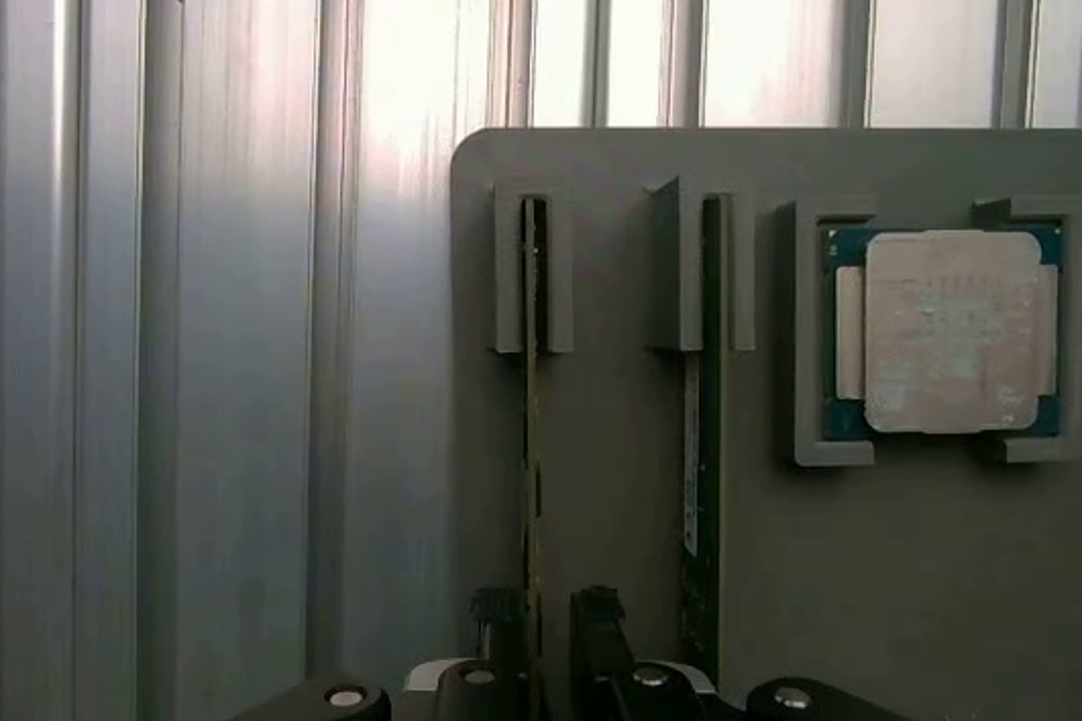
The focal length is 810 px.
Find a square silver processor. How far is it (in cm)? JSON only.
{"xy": [958, 343], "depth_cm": 16.9}
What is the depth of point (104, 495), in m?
0.186
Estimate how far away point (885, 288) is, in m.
0.168
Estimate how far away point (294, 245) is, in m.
0.185
